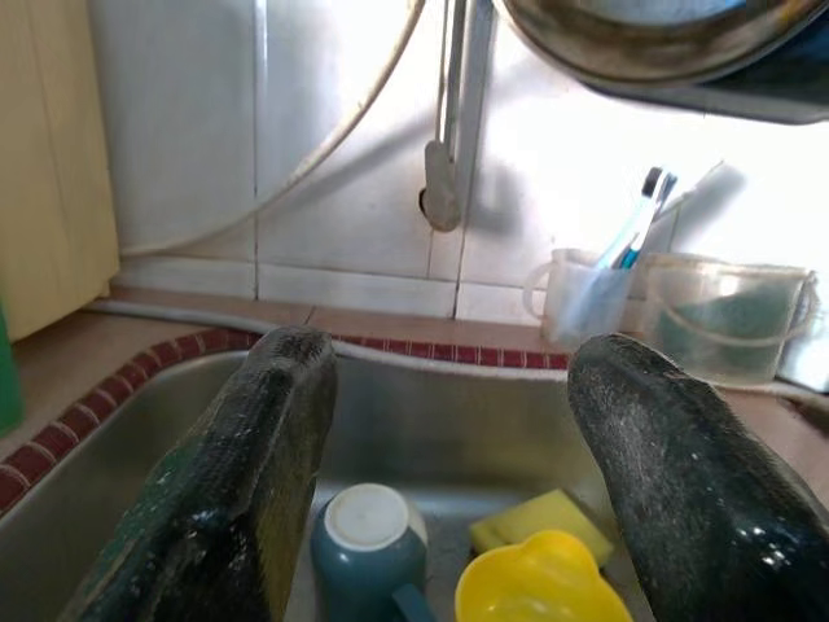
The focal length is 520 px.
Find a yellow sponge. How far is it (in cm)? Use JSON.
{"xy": [539, 520], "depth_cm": 43.6}
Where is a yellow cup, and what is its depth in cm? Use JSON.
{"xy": [544, 591], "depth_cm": 35.5}
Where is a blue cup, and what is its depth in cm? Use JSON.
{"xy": [367, 538], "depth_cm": 32.5}
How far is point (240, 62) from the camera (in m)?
0.44
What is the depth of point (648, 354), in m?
0.09
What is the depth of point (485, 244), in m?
0.49
